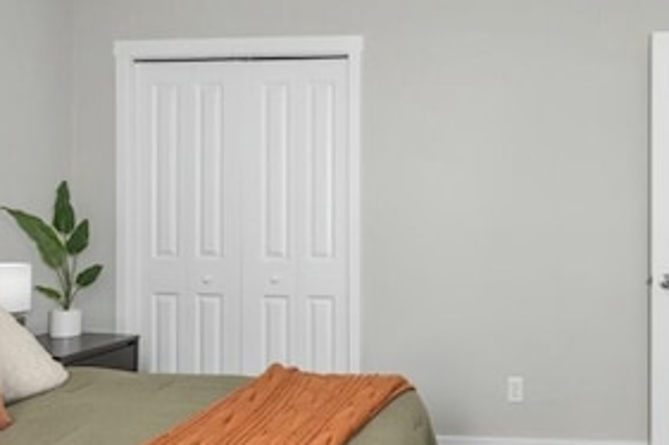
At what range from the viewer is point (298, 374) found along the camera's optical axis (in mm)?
2417

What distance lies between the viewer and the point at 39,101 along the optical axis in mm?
3718

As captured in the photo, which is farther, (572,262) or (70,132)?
(70,132)

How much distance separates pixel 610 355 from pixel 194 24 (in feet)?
9.08

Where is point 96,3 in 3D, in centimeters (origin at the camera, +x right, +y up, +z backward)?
(-122, 117, -392)

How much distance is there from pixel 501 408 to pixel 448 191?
113 cm

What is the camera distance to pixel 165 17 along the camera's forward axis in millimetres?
3825

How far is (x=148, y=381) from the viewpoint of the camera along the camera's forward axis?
2.53 meters

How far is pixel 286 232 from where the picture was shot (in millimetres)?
3670

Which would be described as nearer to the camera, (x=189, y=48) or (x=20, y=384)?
(x=20, y=384)

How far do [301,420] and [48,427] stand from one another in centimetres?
71

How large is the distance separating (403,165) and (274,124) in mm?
727

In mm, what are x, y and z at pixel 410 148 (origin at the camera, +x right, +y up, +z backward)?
(408, 378, -3423)

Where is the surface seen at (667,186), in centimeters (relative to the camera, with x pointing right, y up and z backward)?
(156, 17, -289)

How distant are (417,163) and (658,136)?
3.91 feet

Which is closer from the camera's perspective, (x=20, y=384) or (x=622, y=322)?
(x=20, y=384)

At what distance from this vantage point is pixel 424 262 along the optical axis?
134 inches

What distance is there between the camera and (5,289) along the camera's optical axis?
3.03 m

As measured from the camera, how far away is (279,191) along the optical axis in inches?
145

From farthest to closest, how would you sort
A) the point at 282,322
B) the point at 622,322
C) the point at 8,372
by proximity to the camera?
the point at 282,322, the point at 622,322, the point at 8,372

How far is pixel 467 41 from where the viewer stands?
332 cm

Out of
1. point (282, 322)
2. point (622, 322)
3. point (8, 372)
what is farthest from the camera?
point (282, 322)

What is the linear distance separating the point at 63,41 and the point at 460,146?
2.17 metres
